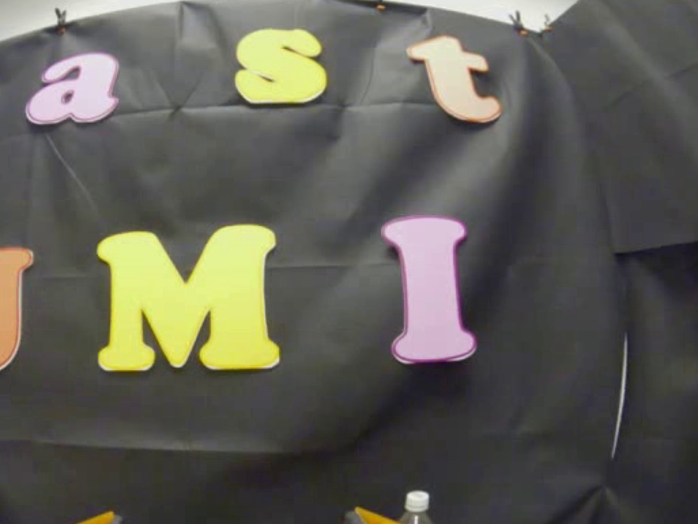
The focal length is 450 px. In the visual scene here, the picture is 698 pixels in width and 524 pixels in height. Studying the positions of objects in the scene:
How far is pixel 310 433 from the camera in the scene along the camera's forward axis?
2.417ft

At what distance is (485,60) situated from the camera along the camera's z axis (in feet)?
3.331

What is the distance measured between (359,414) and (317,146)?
0.601 metres

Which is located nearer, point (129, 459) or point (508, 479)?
point (129, 459)

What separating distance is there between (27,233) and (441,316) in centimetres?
85.5

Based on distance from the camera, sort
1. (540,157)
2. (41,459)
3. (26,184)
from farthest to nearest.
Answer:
(540,157) > (26,184) > (41,459)

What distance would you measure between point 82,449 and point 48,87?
3.119ft

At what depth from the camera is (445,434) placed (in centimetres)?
76.8

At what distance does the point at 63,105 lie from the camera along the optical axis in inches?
31.34

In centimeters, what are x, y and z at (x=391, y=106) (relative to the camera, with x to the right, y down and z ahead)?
(11.3, -39.4, 92.9)

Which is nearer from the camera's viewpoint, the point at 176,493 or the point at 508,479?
the point at 176,493

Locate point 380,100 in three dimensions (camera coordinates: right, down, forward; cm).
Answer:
(9.1, -41.4, 93.1)

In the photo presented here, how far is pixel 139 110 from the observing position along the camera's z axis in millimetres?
832

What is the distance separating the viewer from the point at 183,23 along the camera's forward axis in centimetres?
89.8

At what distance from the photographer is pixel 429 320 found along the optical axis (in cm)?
81.6

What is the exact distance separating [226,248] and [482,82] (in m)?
0.790

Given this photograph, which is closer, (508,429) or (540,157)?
(508,429)

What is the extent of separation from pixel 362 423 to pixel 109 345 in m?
0.510

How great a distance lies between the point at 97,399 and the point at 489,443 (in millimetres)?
778

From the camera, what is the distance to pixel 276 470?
710 mm

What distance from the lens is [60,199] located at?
768 mm

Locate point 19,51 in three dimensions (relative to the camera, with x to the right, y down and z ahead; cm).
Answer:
(-76.8, -70.8, 78.8)

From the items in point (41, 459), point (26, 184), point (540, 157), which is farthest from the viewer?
point (540, 157)
